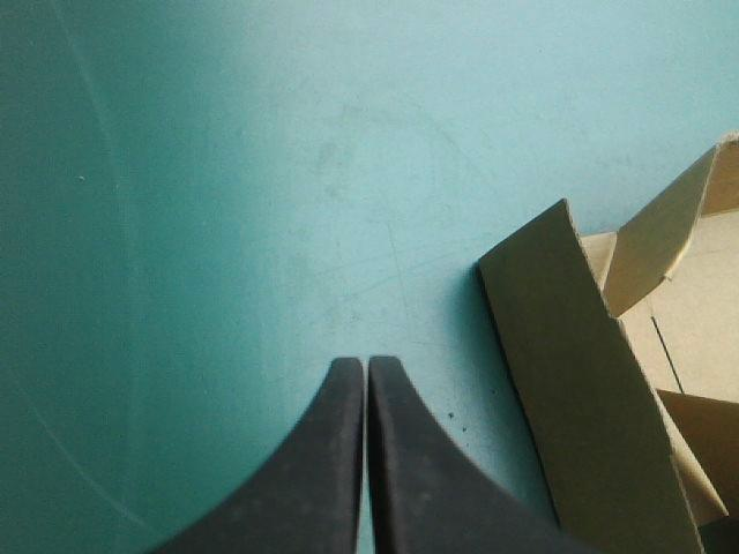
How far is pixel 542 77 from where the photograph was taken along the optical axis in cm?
41.6

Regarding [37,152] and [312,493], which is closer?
[312,493]

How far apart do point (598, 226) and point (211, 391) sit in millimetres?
264

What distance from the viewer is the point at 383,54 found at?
0.404 metres

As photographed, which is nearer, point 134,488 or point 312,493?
point 312,493

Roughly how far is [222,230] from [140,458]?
0.433 ft

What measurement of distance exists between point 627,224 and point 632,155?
6.4 centimetres

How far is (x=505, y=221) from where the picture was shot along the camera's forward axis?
37.2 centimetres

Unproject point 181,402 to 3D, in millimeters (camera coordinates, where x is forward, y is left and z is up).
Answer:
(309, 98, -83)

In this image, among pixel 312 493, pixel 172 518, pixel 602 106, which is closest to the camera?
pixel 312 493

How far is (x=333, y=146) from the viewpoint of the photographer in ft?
1.226

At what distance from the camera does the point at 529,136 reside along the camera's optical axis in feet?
1.301

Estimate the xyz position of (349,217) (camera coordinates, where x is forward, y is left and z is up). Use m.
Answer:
(0.358, 0.010, 0.020)

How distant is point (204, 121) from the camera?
367 mm

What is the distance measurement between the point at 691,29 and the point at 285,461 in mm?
501

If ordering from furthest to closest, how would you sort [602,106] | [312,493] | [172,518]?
[602,106], [172,518], [312,493]

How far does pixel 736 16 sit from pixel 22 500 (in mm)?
590

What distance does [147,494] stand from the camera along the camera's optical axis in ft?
0.958

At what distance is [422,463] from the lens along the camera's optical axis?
0.255 feet

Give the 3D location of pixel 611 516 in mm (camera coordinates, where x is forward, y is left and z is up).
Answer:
(272, -116, -126)

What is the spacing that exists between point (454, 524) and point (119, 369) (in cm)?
28.7

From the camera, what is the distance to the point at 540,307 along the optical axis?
0.967ft

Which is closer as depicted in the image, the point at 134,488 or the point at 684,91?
the point at 134,488
